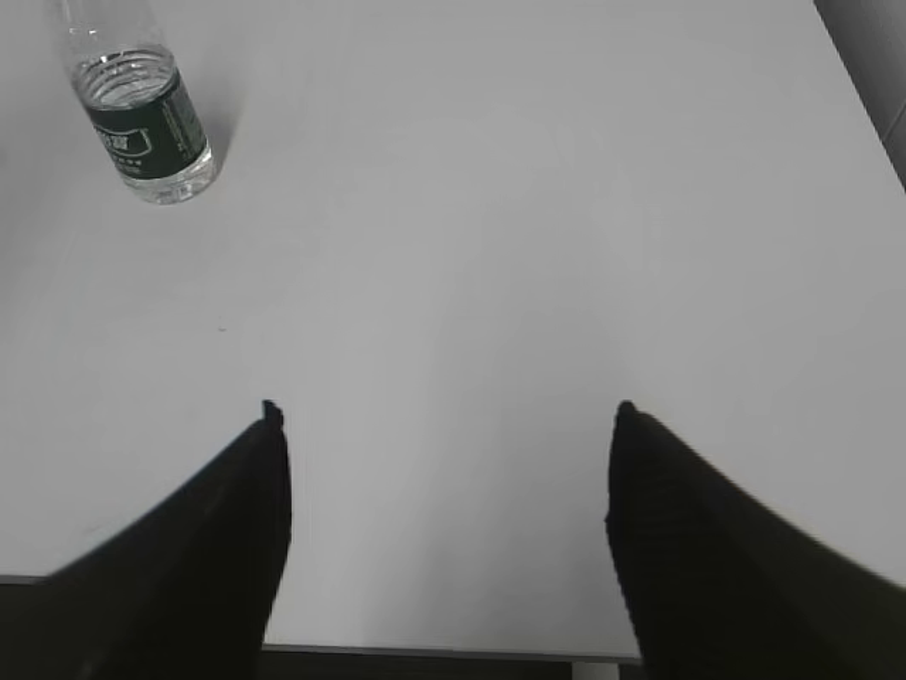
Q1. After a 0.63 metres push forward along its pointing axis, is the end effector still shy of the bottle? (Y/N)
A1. N

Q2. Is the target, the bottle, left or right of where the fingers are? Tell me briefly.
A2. I'd say left.

